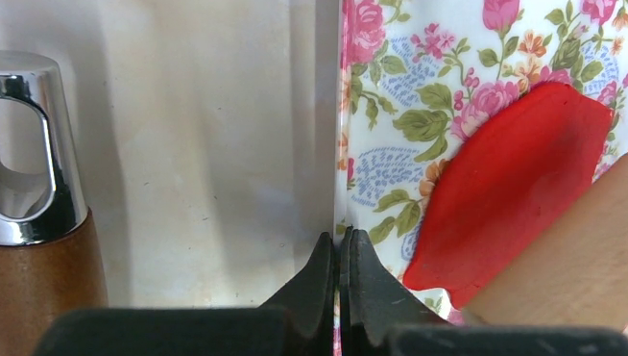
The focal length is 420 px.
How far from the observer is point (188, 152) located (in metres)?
0.12

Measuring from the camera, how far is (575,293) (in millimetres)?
122

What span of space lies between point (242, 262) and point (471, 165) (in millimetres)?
92

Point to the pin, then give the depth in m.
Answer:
(604, 244), 0.127 m

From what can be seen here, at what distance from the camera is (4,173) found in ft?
0.30

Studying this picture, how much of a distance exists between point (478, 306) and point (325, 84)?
0.09 m

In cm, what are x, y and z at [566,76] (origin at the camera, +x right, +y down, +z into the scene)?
(10.0, -4.0, 15.8)

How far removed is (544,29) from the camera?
14.5cm

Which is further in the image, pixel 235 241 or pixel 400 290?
pixel 235 241

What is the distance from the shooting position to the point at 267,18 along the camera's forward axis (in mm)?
115

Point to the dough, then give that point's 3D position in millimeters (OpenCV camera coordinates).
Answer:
[508, 177], at (79, 0, 164)

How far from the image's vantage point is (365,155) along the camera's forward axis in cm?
14.0

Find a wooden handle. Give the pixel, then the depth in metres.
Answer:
(13,196), 0.090 metres

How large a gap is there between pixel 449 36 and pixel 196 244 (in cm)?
10.5

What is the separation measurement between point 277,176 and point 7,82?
7.3cm

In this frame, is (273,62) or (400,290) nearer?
(400,290)

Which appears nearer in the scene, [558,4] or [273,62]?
[273,62]

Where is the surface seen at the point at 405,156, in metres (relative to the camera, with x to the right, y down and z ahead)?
(0.033, -0.008, 0.146)

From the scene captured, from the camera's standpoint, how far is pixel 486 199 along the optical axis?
0.539ft

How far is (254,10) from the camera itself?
0.11 m
